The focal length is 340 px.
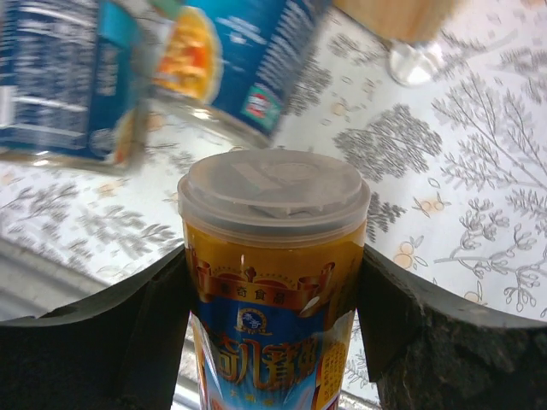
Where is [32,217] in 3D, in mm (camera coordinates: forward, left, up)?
(289, 214, -7)

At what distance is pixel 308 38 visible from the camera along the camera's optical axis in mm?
208

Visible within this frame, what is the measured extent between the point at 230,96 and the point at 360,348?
200 millimetres

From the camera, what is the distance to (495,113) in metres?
0.235

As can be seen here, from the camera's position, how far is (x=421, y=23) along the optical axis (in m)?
0.194

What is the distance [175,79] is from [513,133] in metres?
0.229

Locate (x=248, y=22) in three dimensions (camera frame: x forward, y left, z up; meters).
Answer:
(0.178, 0.015, 0.100)

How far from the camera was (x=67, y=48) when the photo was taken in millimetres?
199

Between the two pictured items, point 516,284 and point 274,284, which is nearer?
point 274,284

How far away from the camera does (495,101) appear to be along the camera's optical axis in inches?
9.27

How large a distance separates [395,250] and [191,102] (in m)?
0.173

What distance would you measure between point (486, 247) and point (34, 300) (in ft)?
1.208

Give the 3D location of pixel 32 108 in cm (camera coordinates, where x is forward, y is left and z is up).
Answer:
(19.5, 14.4, 6.0)

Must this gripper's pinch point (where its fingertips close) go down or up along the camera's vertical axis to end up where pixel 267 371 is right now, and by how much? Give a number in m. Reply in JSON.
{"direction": "down", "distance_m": 0.034}

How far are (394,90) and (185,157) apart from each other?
168mm

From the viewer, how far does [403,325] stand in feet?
0.299

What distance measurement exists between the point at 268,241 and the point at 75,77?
187mm

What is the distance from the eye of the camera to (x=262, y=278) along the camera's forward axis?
0.096 metres

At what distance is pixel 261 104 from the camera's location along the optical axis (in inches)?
7.59

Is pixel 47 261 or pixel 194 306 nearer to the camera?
pixel 194 306

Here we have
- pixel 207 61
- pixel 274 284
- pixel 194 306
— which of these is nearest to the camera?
pixel 274 284

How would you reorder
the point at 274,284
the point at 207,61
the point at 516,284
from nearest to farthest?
the point at 274,284
the point at 207,61
the point at 516,284

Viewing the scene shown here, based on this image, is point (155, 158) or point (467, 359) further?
point (155, 158)

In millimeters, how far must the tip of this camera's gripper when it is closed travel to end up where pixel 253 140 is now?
81

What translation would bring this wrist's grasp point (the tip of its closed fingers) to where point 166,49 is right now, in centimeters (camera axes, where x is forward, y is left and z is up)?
(4.3, 6.3, 11.1)

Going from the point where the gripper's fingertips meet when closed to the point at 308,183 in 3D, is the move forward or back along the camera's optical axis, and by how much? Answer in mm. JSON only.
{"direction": "back", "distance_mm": 34}

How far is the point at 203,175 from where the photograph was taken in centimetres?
11.7
